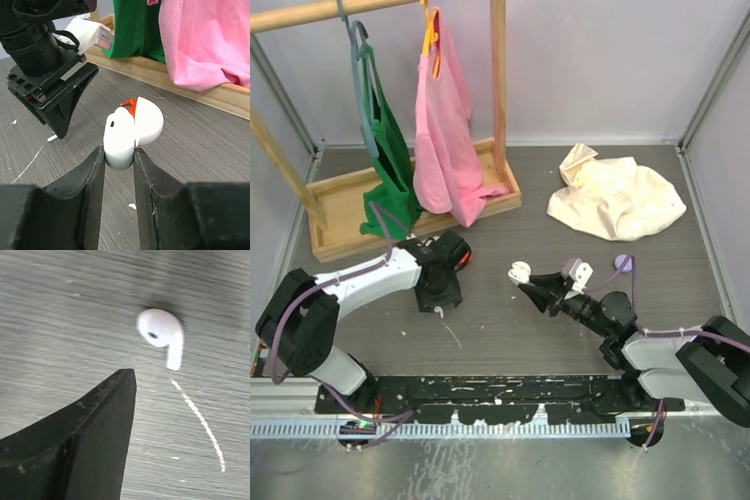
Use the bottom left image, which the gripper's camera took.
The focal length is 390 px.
Question: Find the depth of the white earbud at [161, 332]. Reply in plain English.
Answer: In camera coordinates, the white earbud at [161, 332] has a depth of 15.9 cm.

Question: Tell which is farther away: the surface at [218, 332] or the surface at [10, 428]. Reply in plain English.
Answer: Comparing the surface at [218, 332] with the surface at [10, 428], the object at greater depth is the surface at [10, 428].

Question: In terms of depth, which comes first from the camera: the surface at [239, 439] or the surface at [243, 295]? Reply in plain English.
Answer: Of the surface at [239, 439] and the surface at [243, 295], the shallower in depth is the surface at [243, 295].

Question: Is the surface at [172, 290] less than 32 cm from the camera?
Answer: Yes.

Question: Give the depth of the surface at [205, 490] relative to the camera. Reply in plain English.
Answer: The scene depth at the surface at [205, 490] is 24.3 cm.

Question: The surface at [141, 451] is less than 40 cm from camera, true?
Answer: Yes.

